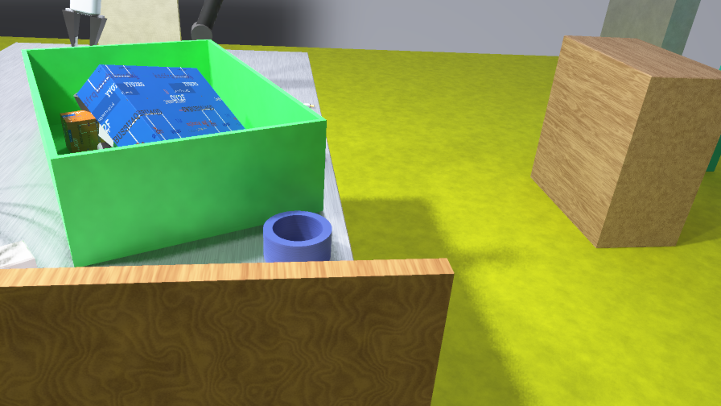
<question>Distance to point <94, 122> exceeds distance to point <40, 113> by how much? A rough figure will do. Answer in a sentence.</question>
<answer>The depth gap between point <40, 113> and the farther point <94, 122> is 25 centimeters.</answer>
<question>Depth estimate for point <202, 47>, please. A rough figure will do. Answer in a sentence.</question>
<answer>Point <202, 47> lies at roughly 132 centimeters from the camera.</answer>
<question>Quick one: point <558, 345> or point <78, 80>, which is farther out from the camera? Answer in a sentence.</question>
<answer>Comparing how far point <78, 80> and point <558, 345> are from the camera, the farther is point <558, 345>.</answer>
<question>distance from point <81, 275> to point <84, 401>? A rough figure will do. Tell me briefly.</question>
<answer>Straight-line distance, point <81, 275> to point <84, 401>: 11 centimeters.</answer>
<question>depth of point <84, 401>
A rough figure will do. Answer in a sentence.</question>
<answer>Point <84, 401> appears at a camera distance of 41 centimeters.</answer>
